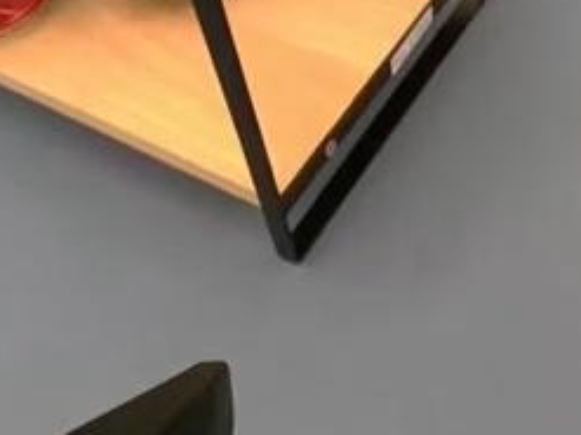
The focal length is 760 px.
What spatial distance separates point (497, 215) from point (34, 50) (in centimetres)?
20.9

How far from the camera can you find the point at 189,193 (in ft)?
1.155

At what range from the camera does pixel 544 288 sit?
0.989 ft

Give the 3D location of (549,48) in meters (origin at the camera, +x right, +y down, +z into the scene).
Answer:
(0.128, -0.084, 0.368)

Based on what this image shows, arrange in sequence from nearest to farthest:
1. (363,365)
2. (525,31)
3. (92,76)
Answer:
(363,365), (92,76), (525,31)

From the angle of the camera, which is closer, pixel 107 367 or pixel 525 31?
pixel 107 367

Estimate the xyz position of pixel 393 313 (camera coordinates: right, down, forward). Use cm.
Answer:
(4.3, 3.9, 30.6)

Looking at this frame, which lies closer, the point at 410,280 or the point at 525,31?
the point at 410,280

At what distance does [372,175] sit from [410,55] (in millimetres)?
67

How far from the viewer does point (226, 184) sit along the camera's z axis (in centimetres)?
29.8

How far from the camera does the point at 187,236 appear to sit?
340mm

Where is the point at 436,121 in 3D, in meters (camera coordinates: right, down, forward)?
(0.069, -0.045, 0.354)

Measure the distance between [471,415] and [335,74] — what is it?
0.487 ft

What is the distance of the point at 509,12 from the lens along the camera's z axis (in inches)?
15.11

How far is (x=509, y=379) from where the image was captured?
28.4cm

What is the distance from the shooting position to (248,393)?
0.298 metres

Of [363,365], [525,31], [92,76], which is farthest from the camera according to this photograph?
[525,31]

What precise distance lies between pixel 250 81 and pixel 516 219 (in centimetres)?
12.6

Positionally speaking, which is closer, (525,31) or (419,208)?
(419,208)

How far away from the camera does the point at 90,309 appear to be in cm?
32.8

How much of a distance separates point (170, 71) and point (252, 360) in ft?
0.407

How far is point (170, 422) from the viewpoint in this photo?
8.6 centimetres

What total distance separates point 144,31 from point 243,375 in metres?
0.154
